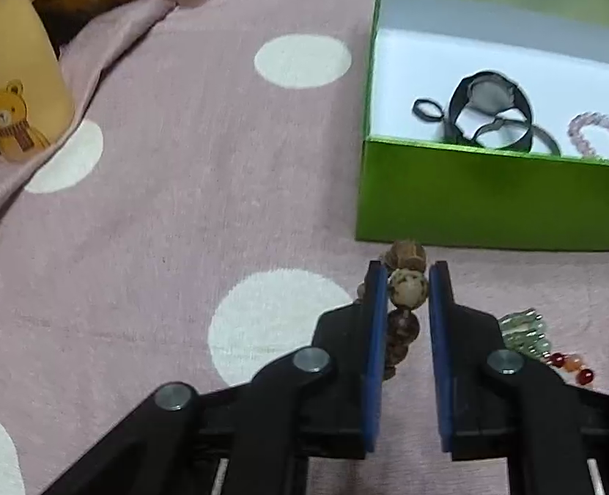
Q1. How far from the camera would you say point [200, 386] is in millimeters?
A1. 194 mm.

Q2. point [506, 223] further from lens than point [564, 118]
A2. No.

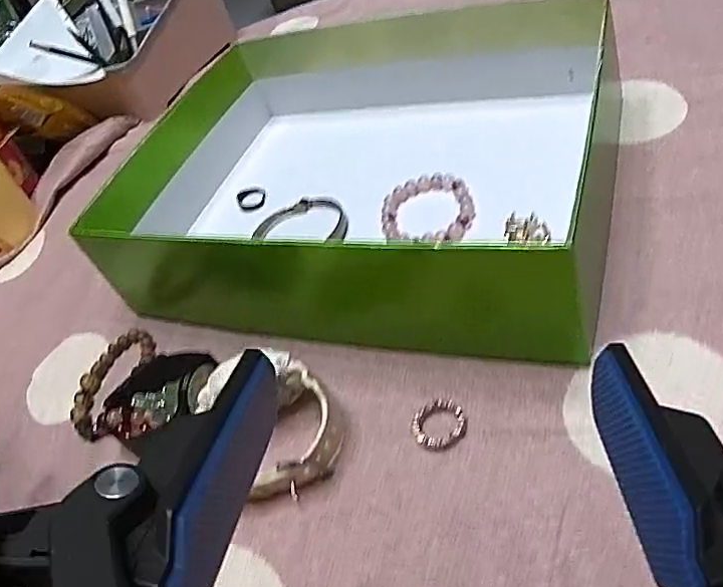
Q3. How far from the camera would you say point [437, 110] is in millimeters?
A3. 408 mm.

Q4. point [54, 234] further from lens than point [668, 352]
A4. Yes.

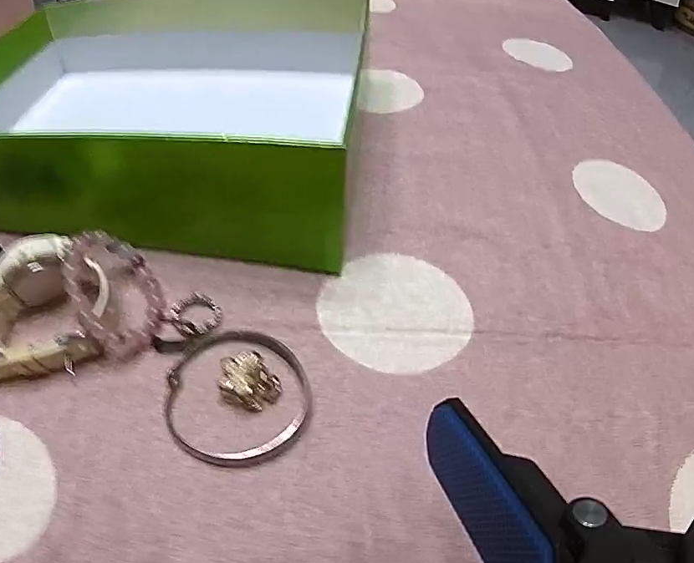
Q5. How far from the camera would you say point [306, 543] is in millimeters?
A5. 167 mm.

Q6. point [425, 7] further from lens than point [27, 57]
A6. Yes.

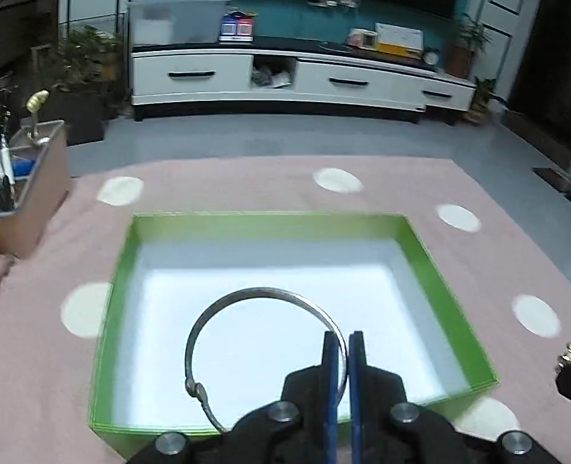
Q7. How far from the camera would you say point [132, 134] is in millimeters?
A7. 1609 mm.

Q8. point [53, 172] further from lens than point [465, 341]
A8. Yes.

